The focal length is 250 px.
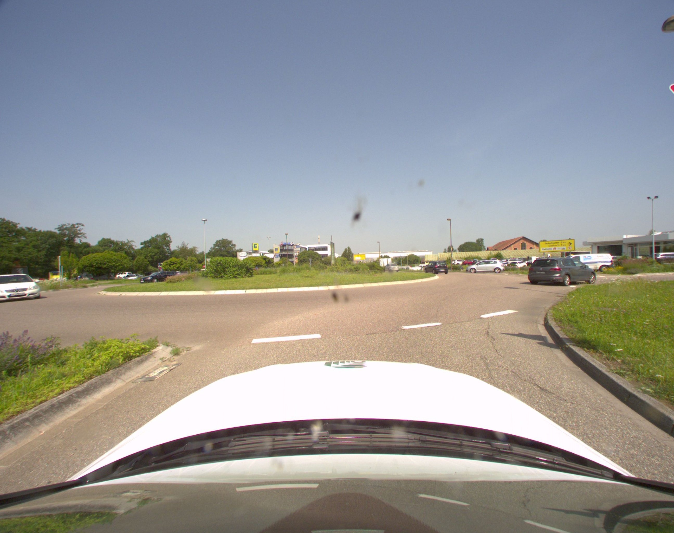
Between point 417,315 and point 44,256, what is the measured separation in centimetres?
9593

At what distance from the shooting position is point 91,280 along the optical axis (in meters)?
43.2

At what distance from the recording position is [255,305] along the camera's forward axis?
8682 mm

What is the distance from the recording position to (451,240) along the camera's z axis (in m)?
39.2

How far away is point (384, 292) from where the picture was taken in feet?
36.9

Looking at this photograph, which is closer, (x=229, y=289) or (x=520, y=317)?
(x=520, y=317)

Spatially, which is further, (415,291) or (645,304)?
(415,291)

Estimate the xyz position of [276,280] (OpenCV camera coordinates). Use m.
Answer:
(-4.26, 0.98, 16.44)

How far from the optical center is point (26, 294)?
14.7 m

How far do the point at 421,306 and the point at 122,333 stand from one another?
7.94m

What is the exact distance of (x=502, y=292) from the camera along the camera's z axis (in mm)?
10989

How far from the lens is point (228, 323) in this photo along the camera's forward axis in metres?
6.46

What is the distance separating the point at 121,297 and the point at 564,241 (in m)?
31.2

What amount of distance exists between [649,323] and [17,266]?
99.4 meters

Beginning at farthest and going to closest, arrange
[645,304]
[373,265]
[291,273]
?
[373,265]
[291,273]
[645,304]

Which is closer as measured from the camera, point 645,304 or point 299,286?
point 645,304

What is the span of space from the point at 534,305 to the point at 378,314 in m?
5.19

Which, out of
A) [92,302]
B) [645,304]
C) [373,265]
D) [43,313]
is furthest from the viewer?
[373,265]

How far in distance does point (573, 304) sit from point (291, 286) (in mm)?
10786

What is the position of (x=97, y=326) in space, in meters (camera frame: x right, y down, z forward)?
(-6.52, 1.63, 6.73)

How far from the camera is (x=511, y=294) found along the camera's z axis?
33.4 ft

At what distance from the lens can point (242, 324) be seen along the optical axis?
248 inches

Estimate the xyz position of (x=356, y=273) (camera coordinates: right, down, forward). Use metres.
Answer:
(1.09, 0.68, 19.33)
